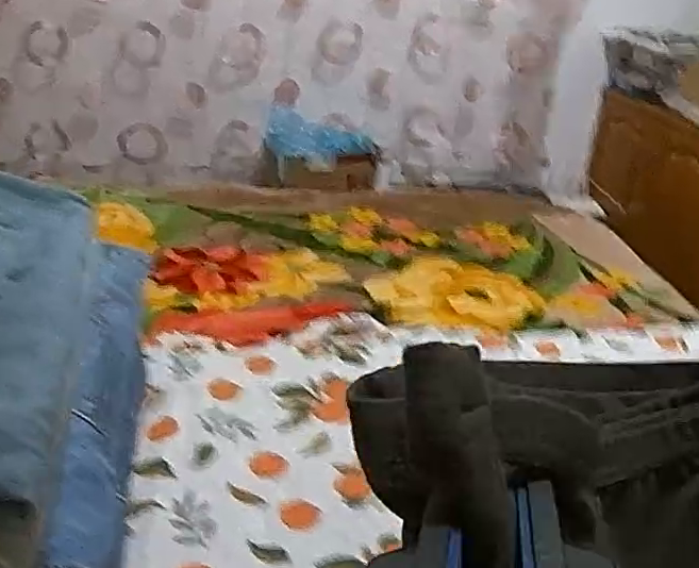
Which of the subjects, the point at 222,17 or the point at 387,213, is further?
the point at 222,17

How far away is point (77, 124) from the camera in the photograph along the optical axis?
1.927m

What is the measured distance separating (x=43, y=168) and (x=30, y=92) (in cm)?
25.2

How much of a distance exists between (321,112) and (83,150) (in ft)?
2.537

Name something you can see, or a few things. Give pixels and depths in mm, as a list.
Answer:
- orange-print white sheet (253,510): 311 mm

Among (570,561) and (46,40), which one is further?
(46,40)

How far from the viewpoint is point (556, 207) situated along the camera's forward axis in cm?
158.6

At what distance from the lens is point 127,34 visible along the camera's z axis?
1.841 m

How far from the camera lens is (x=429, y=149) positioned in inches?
83.41

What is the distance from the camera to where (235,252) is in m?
1.209

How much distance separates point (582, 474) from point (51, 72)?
2.118 m

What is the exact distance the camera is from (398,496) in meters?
0.111

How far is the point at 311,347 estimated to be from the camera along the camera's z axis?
445mm

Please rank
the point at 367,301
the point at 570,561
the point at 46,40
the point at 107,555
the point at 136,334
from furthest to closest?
1. the point at 46,40
2. the point at 367,301
3. the point at 136,334
4. the point at 107,555
5. the point at 570,561

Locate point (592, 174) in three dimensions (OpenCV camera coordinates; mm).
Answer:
(860, -407, 2245)

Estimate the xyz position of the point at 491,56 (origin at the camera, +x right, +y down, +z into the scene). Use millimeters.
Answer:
(430, -742, 2012)

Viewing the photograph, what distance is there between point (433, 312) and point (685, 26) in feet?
5.823

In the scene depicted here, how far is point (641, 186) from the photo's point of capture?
77.14 inches
